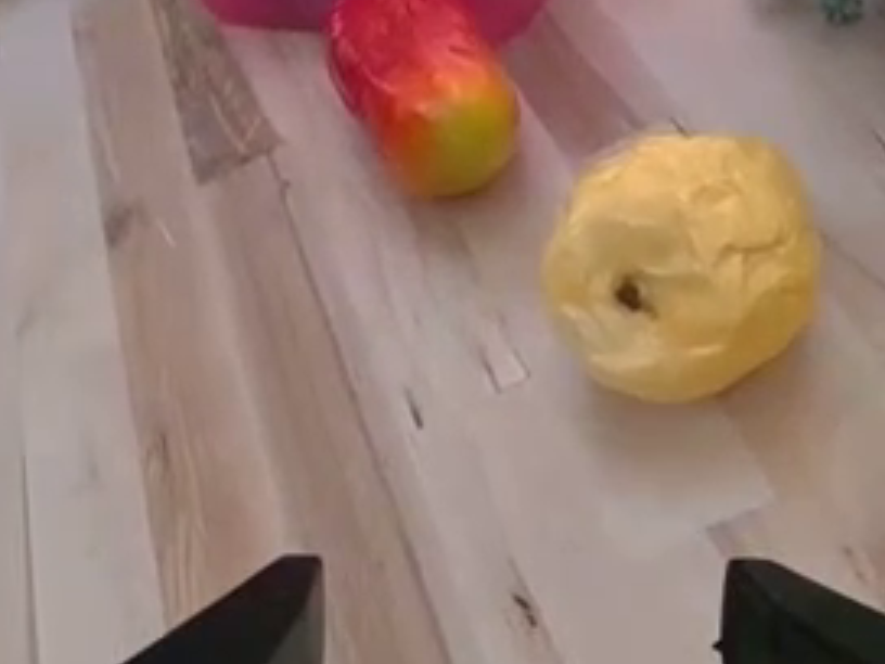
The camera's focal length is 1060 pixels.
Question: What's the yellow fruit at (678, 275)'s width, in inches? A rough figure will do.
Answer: 3 inches

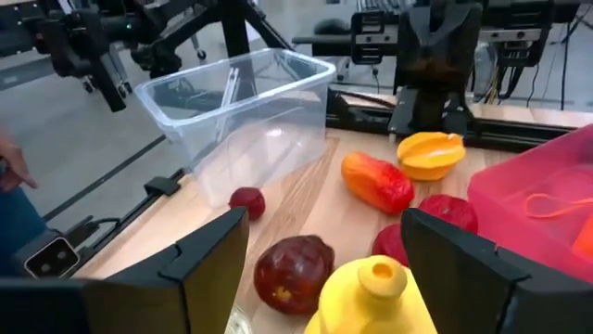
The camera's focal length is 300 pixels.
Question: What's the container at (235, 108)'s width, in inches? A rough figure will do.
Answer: 9 inches

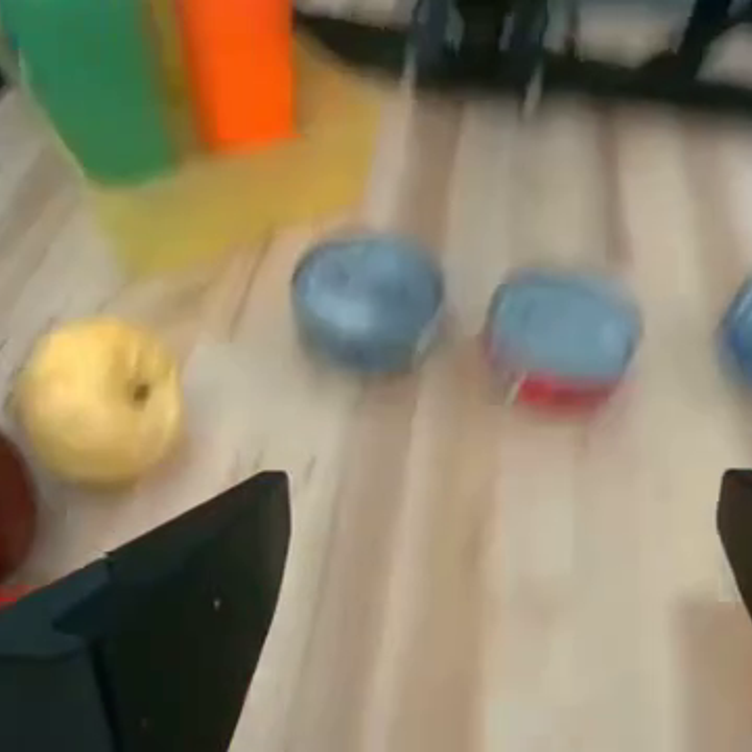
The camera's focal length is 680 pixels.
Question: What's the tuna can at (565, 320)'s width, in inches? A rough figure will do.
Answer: 3 inches

